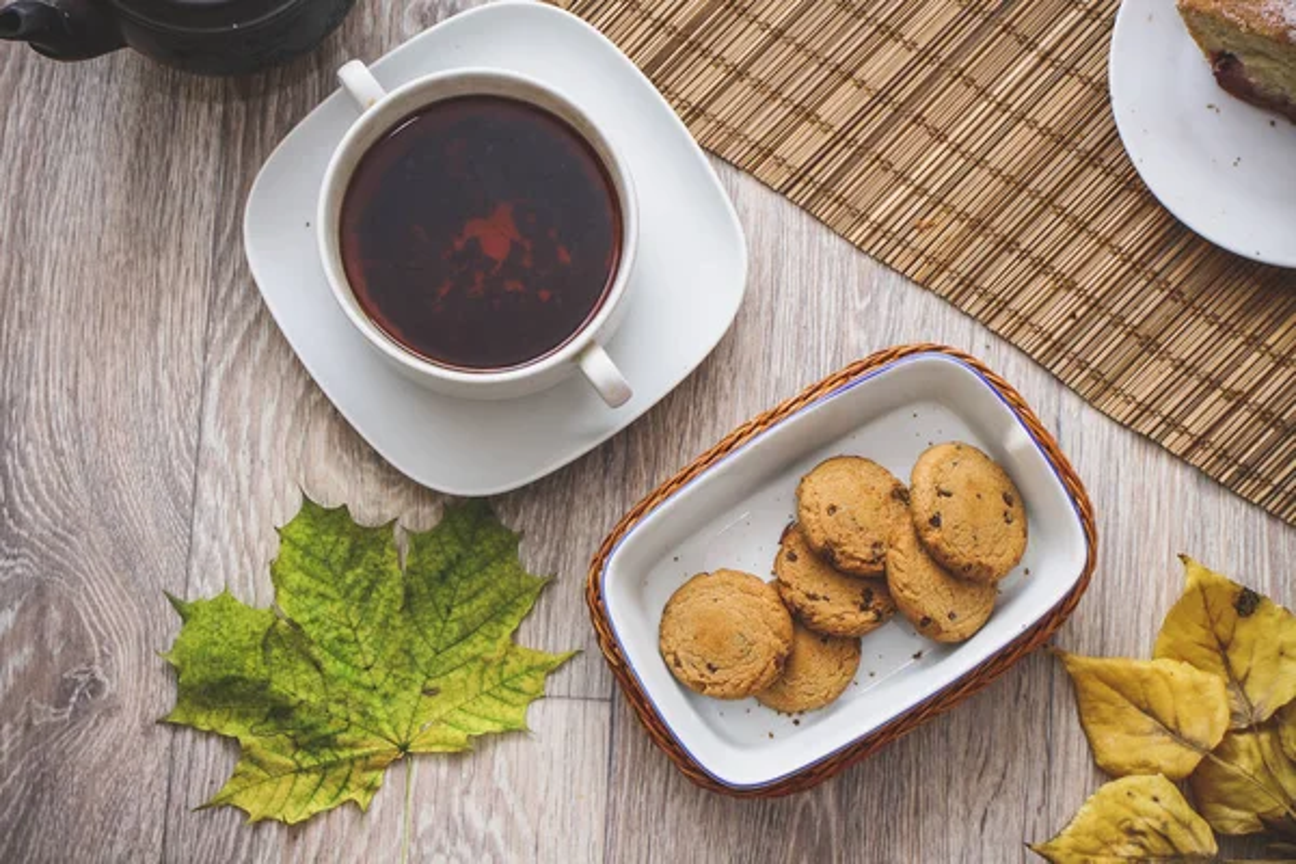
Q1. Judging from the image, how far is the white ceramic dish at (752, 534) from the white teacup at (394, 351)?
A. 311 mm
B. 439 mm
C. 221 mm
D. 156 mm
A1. D

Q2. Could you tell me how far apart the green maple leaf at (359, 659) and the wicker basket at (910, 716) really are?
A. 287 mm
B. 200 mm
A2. B

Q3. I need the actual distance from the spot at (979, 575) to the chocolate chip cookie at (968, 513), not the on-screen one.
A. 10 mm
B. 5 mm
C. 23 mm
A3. C

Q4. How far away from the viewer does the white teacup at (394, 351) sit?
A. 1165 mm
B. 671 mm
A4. B

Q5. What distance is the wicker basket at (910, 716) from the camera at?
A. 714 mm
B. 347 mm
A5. A

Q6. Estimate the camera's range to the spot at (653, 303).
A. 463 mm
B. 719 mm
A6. B

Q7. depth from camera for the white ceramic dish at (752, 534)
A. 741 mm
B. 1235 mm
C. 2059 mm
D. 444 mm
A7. A

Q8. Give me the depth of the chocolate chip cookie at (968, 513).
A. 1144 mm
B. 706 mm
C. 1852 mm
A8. B

